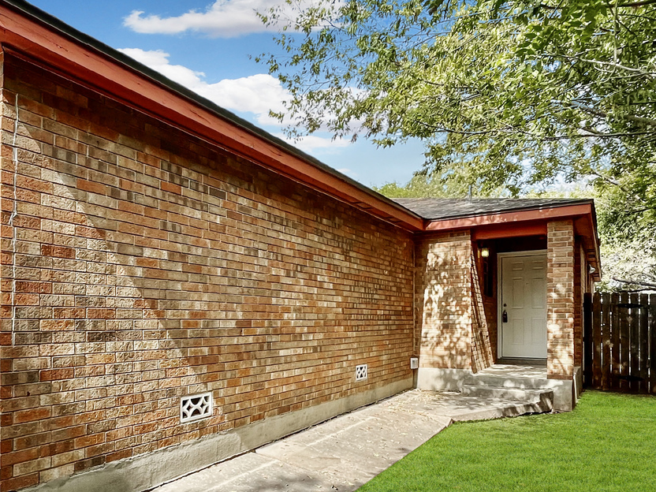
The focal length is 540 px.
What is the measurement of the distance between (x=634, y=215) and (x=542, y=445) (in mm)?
8526

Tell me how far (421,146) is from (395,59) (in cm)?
250

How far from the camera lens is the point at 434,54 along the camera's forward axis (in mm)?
11143

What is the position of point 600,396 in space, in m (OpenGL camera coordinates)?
(4.48, -2.60, -10.32)

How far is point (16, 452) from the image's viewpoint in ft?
9.81

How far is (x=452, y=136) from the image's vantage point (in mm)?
11517

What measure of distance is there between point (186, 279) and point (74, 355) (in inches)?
52.1

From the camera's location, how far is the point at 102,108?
149 inches

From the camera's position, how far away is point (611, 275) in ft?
76.5

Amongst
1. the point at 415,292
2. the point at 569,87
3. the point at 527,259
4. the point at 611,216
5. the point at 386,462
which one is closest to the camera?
the point at 386,462

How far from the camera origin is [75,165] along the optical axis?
353 cm

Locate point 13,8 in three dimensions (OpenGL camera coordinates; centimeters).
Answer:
(-185, 140, -290)

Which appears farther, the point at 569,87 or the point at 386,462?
the point at 569,87

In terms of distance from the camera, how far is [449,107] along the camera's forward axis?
10.5 meters

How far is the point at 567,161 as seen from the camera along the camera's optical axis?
499 inches

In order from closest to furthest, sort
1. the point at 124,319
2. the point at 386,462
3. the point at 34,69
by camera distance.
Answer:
1. the point at 34,69
2. the point at 124,319
3. the point at 386,462

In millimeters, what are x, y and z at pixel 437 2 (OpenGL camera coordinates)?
(578, 1391, -3337)

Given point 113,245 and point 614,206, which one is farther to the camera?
point 614,206

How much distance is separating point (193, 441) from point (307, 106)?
987cm

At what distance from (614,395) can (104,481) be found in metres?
9.55

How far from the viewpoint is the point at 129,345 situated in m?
3.90

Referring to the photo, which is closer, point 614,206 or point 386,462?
point 386,462

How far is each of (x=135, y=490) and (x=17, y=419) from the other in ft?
4.09
